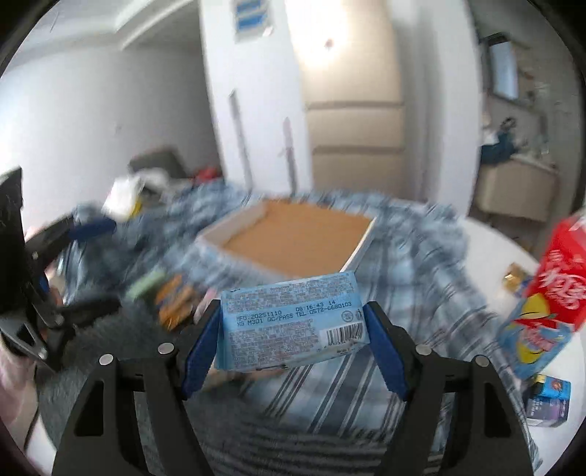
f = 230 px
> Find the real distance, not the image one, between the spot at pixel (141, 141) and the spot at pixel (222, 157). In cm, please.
131.6 cm
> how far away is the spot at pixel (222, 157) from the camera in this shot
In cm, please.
189.4 cm
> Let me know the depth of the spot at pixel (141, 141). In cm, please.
209.3 cm
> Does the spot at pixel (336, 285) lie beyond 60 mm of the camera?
yes
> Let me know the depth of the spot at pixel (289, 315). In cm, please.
10.0 cm
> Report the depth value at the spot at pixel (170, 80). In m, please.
2.164 m
